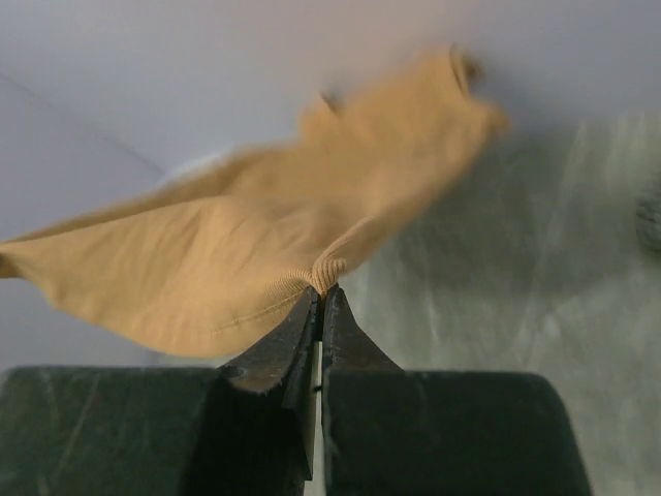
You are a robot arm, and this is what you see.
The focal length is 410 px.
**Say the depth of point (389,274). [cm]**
I'd say 60.1 cm.

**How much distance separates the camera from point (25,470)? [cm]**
Roughly 2.9 cm from the viewpoint.

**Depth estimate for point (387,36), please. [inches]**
The camera is 18.7 in from point (387,36).

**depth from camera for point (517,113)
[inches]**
Roughly 21.5 in from the viewpoint.

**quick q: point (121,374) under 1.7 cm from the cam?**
No

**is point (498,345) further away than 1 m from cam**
No

